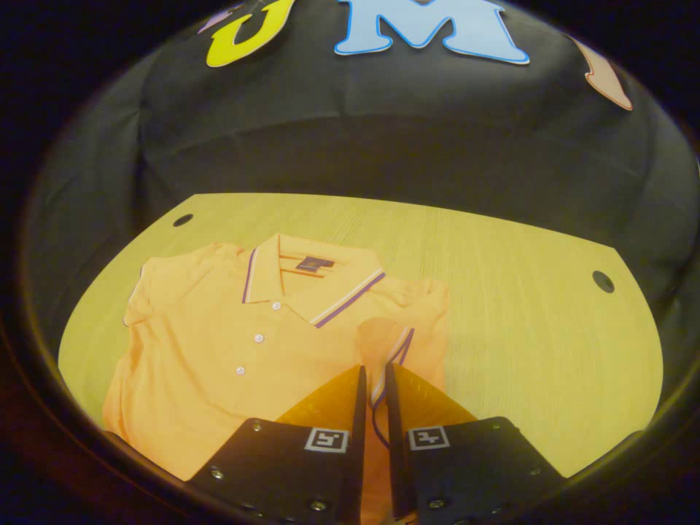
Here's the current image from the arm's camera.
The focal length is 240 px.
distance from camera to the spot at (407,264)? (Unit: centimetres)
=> 27.4 cm
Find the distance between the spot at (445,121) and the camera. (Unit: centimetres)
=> 29.8 cm
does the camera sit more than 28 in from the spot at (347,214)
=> No
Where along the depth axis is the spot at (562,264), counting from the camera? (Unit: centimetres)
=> 24.2 cm
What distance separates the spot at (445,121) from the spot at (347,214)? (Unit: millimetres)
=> 248 mm
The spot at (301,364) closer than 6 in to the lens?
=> No
